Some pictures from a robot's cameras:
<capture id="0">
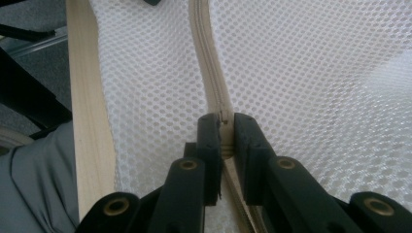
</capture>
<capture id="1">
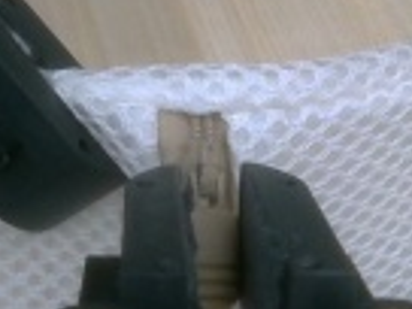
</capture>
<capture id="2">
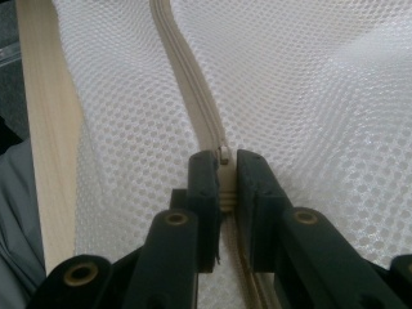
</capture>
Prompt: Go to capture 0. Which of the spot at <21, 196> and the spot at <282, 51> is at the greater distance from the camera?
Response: spot at <21, 196>

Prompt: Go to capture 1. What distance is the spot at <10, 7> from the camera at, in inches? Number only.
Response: 5.7

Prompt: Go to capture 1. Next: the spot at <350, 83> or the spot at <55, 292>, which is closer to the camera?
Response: spot at <55, 292>

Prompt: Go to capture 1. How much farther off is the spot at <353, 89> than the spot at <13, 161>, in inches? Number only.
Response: 2.0

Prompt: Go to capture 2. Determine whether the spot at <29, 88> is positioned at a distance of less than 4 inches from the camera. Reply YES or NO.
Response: NO

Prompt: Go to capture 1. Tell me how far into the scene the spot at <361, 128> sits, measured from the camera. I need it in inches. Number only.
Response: 6.9

